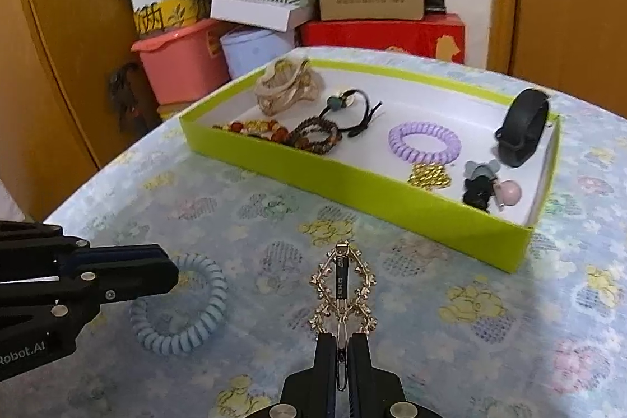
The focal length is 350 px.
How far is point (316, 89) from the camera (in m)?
0.305
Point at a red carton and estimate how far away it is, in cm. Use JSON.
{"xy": [438, 36], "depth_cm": 66.1}
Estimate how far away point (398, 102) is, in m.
0.291
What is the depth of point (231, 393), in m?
0.137
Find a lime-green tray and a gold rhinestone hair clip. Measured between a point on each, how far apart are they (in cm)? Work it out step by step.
Lime-green tray: at (491, 238), depth ≈ 15.7 cm
Gold rhinestone hair clip: at (338, 307), depth ≈ 13.3 cm
Offset in the image plane ≈ 8.0 cm
Depth offset = 15.7 - 13.3 = 2.4 cm
Total distance = √(offset in the image plane² + depth offset²) = √(8.0² + 2.4²) = 8.4 cm
